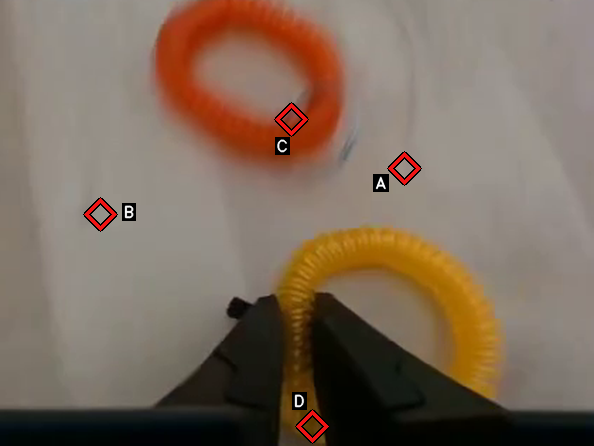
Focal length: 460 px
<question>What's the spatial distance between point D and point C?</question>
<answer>6.5 centimeters.</answer>
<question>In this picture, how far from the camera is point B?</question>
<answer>9.5 centimeters.</answer>
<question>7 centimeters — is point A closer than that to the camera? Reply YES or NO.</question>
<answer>NO.</answer>
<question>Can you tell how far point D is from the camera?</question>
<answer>8.8 centimeters.</answer>
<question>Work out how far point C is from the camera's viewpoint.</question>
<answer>10.3 centimeters.</answer>
